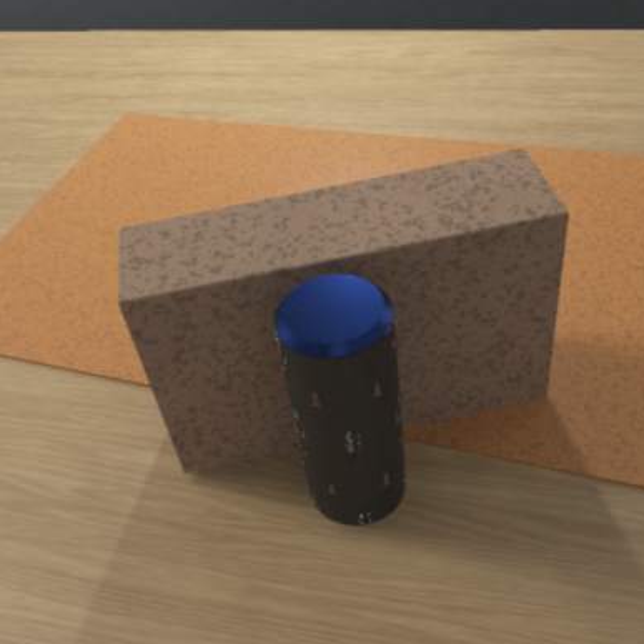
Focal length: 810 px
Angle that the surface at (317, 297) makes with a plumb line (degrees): 90
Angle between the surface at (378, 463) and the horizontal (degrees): 90
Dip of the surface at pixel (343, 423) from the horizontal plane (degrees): 90
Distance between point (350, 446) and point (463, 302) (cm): 10
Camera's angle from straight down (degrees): 48
